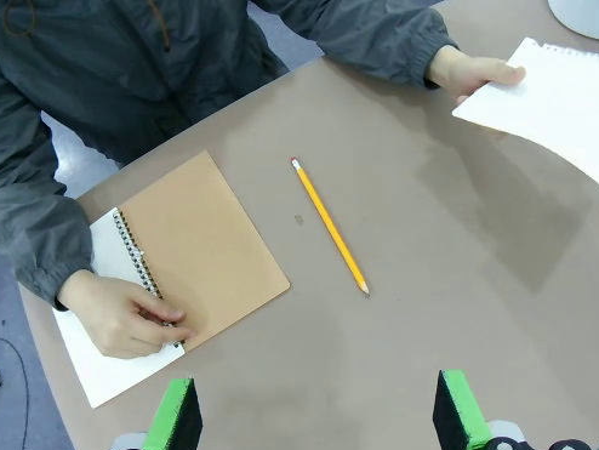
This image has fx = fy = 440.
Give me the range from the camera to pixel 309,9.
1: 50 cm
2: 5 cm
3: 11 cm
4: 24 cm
1
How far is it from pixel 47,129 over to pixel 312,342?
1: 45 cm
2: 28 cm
1
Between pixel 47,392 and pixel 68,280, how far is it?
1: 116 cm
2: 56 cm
1
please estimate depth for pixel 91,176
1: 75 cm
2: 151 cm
2
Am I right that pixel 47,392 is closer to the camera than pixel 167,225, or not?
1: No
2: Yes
1
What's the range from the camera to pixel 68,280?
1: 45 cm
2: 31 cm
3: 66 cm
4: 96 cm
1
